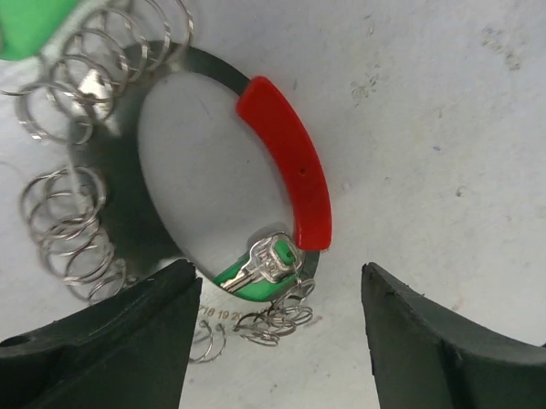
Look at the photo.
How far must the arm move sideways so the gripper is aligned with the green-tagged key near (30, 18)? (in centimetres) -> 7.3 to the left
In the approach direction, what's the distance between the fingertips and the green-tagged key near (30, 18)? (in centimetres) -> 3.8
